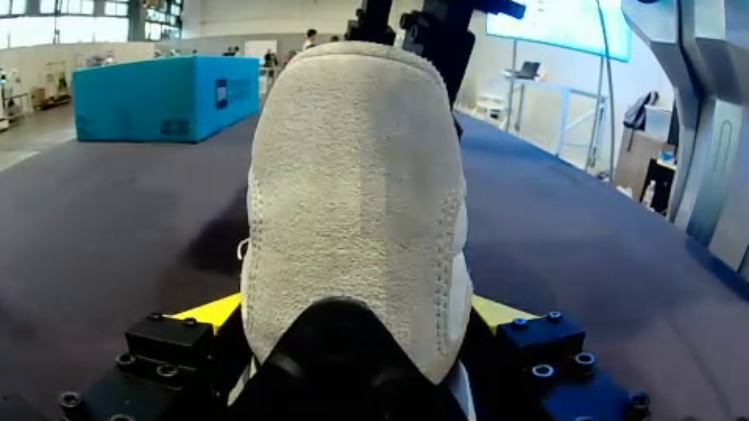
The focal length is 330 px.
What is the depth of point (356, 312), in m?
0.073
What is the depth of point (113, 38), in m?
4.883
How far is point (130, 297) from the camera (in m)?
0.149
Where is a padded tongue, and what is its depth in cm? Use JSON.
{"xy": [358, 217], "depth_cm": 8.3}
